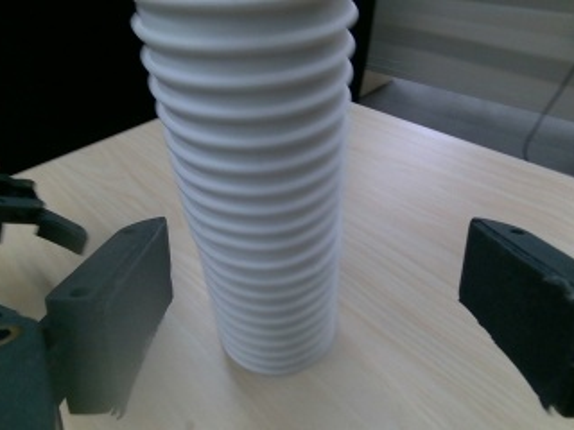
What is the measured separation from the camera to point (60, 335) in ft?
0.212

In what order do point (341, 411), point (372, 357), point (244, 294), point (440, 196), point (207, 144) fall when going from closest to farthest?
point (207, 144), point (244, 294), point (341, 411), point (372, 357), point (440, 196)

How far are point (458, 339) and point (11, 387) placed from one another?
29.1cm

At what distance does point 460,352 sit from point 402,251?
10.2 centimetres

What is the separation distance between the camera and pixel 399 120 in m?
0.545

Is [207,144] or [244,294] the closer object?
[207,144]

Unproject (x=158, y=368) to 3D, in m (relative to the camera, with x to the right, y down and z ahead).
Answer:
(-0.091, 0.108, 0.273)

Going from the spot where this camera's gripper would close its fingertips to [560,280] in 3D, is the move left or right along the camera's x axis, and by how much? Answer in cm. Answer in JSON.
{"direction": "right", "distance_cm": 4.2}

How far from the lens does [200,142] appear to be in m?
0.157

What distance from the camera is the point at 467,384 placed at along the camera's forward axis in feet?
0.845

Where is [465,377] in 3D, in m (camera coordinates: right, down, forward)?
(0.119, 0.109, 0.261)

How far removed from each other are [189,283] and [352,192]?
197mm

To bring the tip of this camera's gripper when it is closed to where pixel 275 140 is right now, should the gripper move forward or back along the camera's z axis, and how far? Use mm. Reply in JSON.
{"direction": "forward", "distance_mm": 41}

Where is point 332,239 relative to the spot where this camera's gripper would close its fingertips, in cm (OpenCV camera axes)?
(1.8, 0.7, 9.9)

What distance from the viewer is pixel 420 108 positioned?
1989 millimetres

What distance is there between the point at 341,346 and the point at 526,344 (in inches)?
8.51

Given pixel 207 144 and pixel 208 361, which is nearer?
pixel 207 144

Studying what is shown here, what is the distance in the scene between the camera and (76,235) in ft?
0.985

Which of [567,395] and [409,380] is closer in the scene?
[567,395]

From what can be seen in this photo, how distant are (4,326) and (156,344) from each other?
0.246m

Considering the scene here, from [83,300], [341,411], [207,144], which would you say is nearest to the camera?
[83,300]

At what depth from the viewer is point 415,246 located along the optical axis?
358mm

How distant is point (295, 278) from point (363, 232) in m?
0.181

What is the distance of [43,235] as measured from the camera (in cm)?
30.3

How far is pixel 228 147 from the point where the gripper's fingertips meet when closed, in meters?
0.061

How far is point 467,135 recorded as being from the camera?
1.774 metres

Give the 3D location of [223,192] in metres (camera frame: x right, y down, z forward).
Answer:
(-0.027, -0.010, 0.168)
